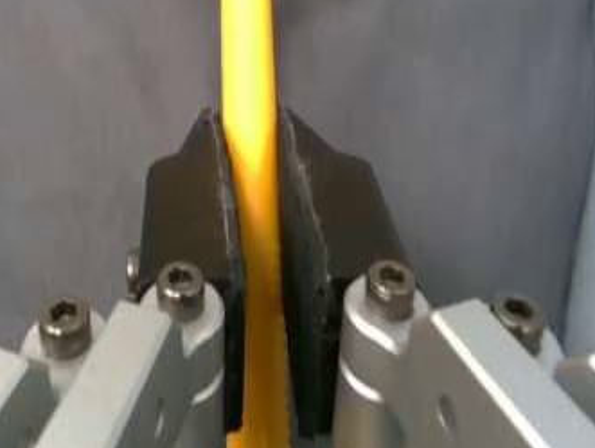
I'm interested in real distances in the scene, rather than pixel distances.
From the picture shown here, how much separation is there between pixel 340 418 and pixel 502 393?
0.03 metres

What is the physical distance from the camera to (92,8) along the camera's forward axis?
160 millimetres

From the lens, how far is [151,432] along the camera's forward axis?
0.232ft

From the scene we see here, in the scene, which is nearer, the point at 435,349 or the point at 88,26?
the point at 435,349

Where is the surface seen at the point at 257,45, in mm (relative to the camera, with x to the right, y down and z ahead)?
(-9, -29, 124)

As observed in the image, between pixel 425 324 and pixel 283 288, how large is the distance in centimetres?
4.1

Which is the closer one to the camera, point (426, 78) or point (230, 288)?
point (230, 288)

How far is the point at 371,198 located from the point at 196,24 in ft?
0.28

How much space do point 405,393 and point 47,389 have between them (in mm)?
49

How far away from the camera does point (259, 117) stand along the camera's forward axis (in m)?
0.12

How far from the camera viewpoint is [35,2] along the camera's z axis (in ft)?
0.51

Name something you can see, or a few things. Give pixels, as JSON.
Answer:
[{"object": "orange clothes hanger", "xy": [245, 27]}]

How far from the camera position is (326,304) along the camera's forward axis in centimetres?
9.4

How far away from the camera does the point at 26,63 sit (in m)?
0.15

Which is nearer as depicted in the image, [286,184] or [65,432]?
[65,432]

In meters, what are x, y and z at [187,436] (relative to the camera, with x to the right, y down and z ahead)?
(-0.016, 0.023, 0.086)

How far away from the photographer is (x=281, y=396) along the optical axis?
4.64 inches

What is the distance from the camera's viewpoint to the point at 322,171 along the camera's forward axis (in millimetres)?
110
